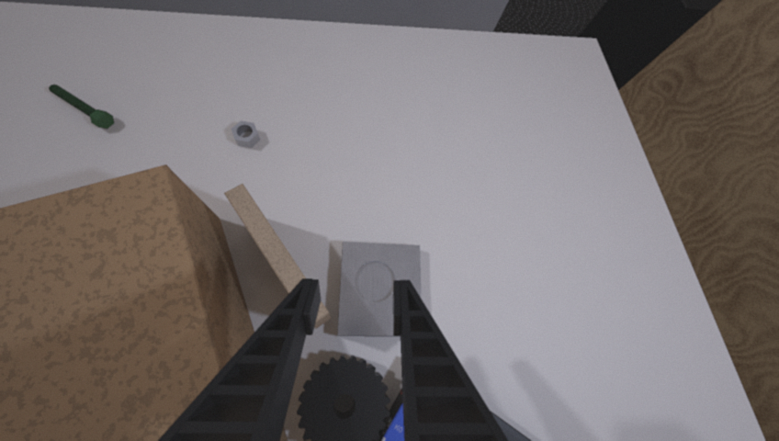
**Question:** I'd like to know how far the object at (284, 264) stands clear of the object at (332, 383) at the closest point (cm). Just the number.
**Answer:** 2

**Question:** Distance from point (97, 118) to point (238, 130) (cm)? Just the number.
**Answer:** 10

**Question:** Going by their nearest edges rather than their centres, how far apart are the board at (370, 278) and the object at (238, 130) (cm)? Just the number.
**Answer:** 12

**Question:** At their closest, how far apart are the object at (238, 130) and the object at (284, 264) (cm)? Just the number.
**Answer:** 7

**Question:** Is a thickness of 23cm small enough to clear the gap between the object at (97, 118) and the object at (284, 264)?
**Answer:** Nope.

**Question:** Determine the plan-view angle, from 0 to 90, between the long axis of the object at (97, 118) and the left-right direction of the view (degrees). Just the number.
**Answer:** 31

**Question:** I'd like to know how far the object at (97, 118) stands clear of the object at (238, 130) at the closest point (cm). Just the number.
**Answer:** 9

